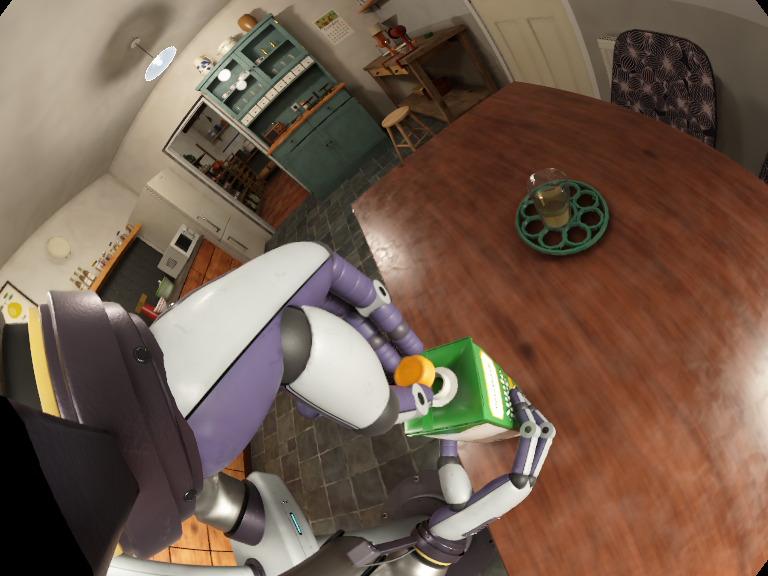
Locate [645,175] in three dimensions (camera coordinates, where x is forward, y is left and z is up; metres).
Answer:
(0.350, -0.505, 0.217)

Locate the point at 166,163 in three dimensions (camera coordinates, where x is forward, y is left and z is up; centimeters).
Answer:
(264.6, 279.8, 160.2)

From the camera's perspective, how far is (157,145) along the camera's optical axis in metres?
2.45

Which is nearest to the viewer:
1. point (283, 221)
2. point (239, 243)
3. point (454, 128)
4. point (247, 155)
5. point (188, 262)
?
point (454, 128)

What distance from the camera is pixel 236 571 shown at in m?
0.30

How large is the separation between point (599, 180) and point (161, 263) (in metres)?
3.36

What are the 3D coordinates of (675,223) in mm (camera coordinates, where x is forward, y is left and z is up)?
(284, -487, 108)

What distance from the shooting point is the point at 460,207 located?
0.63 m

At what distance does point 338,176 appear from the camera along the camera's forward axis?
10.159 ft

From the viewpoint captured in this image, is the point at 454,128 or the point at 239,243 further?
the point at 239,243

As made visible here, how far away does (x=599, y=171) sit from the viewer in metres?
0.42

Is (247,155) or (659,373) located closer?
(659,373)

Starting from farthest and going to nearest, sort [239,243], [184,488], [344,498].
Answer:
[239,243] > [344,498] > [184,488]

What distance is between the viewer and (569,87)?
1184 millimetres

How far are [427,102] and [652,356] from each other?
9.887ft

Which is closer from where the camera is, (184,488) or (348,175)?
(184,488)

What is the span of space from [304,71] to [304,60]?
13.3 centimetres

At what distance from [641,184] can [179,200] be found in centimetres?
370.6

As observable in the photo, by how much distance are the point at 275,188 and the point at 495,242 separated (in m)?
5.98

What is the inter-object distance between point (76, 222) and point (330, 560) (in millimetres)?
3698

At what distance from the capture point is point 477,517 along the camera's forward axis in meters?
0.20

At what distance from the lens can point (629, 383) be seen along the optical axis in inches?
10.21

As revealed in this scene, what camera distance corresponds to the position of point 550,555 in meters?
0.20
